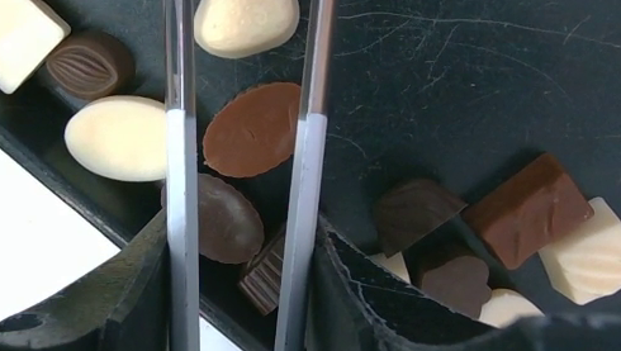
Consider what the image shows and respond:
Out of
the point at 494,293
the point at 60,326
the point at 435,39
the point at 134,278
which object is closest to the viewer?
the point at 60,326

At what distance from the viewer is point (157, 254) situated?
0.342 ft

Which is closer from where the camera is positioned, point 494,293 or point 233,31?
point 233,31

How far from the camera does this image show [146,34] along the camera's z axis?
167 mm

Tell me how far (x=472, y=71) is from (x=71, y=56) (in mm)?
125

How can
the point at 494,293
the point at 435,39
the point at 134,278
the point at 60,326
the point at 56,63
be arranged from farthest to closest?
the point at 494,293, the point at 435,39, the point at 56,63, the point at 134,278, the point at 60,326

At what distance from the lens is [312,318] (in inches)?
4.44

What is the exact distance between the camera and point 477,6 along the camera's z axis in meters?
0.174

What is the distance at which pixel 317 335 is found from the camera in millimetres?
106

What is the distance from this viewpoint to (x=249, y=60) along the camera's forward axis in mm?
173

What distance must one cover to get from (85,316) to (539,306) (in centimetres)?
17.9

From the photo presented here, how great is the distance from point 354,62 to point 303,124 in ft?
0.232

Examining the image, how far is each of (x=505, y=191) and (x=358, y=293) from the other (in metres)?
0.116

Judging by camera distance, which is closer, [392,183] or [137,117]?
[137,117]

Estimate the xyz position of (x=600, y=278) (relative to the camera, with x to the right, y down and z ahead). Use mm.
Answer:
(93, 33, 190)

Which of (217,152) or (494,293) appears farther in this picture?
(494,293)

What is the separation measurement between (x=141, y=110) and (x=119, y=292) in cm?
8.6

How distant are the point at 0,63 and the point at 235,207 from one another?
0.272 ft

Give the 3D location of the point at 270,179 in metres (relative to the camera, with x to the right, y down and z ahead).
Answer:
(-0.014, 0.001, 0.185)

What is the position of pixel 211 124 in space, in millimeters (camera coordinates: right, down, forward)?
(-30, -15, 162)

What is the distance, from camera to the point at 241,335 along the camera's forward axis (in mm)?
180

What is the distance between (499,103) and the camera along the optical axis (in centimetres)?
18.5

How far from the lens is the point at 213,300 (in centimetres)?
17.6
